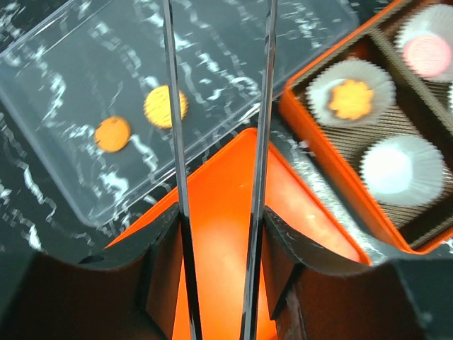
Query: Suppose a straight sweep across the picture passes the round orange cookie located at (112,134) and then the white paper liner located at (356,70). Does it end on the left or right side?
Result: right
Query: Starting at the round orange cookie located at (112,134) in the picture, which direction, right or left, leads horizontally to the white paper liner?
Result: right
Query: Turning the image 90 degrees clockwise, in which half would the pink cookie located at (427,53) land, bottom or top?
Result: bottom
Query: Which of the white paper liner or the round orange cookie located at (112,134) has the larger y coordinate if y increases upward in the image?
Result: the white paper liner
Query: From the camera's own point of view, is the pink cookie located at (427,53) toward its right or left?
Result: right
